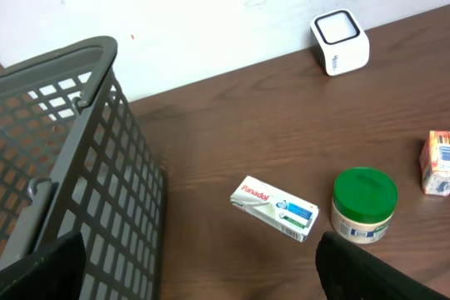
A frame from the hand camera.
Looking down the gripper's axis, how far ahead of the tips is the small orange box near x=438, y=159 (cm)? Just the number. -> 23.1
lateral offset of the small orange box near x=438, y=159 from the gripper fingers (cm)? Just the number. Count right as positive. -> 30.3
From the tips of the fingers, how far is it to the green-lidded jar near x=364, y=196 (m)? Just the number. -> 0.283
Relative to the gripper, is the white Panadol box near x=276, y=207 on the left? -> no
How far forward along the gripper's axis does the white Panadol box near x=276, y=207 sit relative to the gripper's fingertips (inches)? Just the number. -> 9.6
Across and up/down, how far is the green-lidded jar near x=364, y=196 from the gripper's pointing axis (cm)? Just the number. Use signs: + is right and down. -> [18.7, 11.0]
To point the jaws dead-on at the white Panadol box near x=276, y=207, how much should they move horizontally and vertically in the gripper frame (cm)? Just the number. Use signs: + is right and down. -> [10.8, 17.3]
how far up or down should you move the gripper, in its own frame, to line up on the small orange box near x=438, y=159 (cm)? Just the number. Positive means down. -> 8.9
